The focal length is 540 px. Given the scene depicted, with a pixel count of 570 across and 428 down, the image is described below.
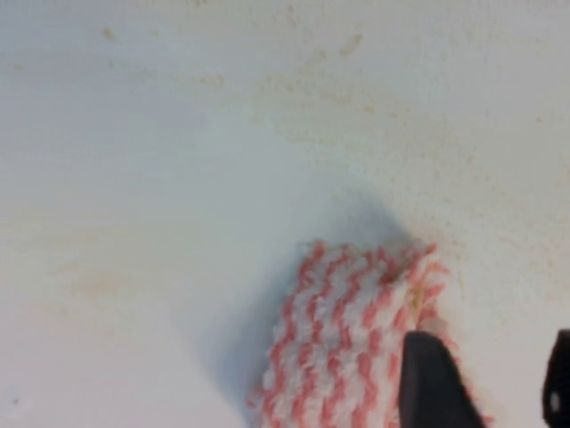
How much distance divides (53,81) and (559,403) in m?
0.240

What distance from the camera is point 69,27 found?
0.851 feet

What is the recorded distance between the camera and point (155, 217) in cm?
25.6

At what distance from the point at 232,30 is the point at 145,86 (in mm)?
53

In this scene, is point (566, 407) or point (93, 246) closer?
point (566, 407)

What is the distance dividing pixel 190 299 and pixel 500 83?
20.8 cm

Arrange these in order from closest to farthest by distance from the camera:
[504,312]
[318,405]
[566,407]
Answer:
1. [566,407]
2. [318,405]
3. [504,312]

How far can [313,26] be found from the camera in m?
0.287

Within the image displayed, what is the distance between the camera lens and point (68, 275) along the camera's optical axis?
9.65 inches

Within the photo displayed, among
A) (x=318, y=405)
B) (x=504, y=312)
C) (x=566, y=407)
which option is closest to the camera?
(x=566, y=407)

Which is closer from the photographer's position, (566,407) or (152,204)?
(566,407)

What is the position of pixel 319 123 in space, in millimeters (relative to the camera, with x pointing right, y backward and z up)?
(22, -281, 51)

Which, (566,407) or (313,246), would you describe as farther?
(313,246)

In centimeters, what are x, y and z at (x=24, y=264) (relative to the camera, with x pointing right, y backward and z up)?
(-11.3, -24.2, -2.0)

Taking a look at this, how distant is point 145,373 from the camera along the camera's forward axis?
0.246 metres

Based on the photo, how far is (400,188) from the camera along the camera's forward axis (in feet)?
0.932

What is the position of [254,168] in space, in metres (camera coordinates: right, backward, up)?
(-0.012, -0.270, 0.026)

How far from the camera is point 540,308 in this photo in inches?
11.35

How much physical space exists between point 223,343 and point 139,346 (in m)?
0.038

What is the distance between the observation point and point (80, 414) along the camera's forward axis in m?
0.238

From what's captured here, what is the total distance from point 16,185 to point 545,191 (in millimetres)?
272

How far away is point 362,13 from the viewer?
29.4 cm

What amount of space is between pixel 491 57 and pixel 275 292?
0.592 ft
